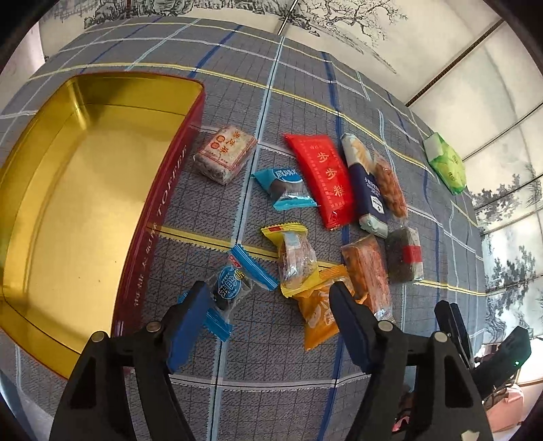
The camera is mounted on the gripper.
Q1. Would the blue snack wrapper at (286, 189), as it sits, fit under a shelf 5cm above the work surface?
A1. Yes.

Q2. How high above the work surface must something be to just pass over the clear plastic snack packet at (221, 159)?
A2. 2.4cm.

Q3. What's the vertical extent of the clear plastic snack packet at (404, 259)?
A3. 3.6cm.

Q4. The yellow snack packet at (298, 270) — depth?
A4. 16.2cm.

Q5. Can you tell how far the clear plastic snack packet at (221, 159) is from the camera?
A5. 16.3cm.

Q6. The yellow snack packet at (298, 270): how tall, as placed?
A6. 2.3cm.

